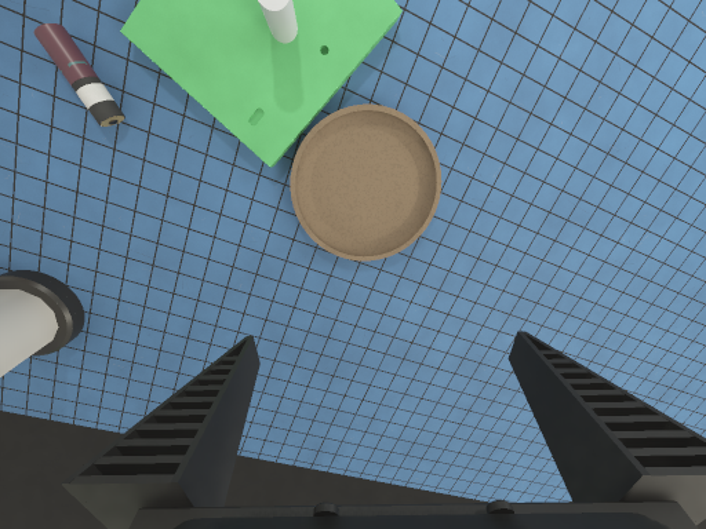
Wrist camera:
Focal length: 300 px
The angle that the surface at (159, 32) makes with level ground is 0 degrees.
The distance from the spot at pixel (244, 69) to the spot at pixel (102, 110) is 5 inches.
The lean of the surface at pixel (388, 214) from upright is 90 degrees.
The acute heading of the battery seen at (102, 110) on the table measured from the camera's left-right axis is 65 degrees.
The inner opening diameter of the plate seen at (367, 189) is 5 inches.
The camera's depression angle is 70 degrees.
